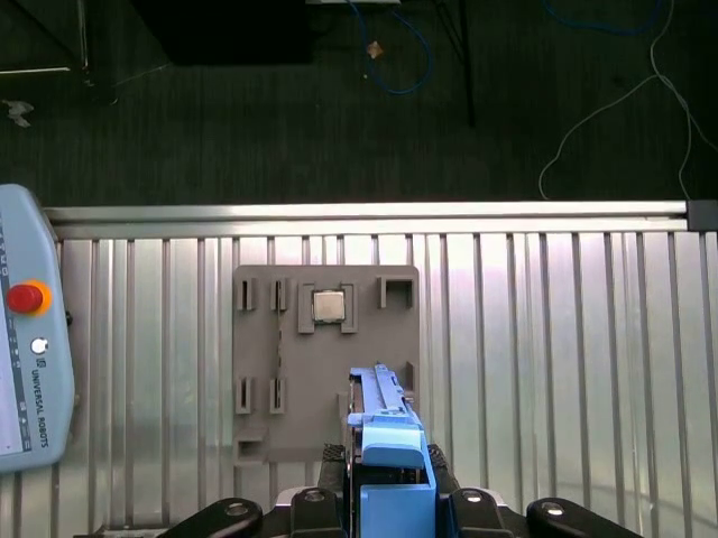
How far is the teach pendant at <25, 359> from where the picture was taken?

approx. 45.2 cm

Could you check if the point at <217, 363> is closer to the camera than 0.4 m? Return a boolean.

false

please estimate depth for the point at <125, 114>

approx. 132.8 cm

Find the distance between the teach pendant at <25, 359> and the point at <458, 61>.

approx. 137.7 cm

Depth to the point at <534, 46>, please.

approx. 141.3 cm

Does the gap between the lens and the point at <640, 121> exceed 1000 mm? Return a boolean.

true

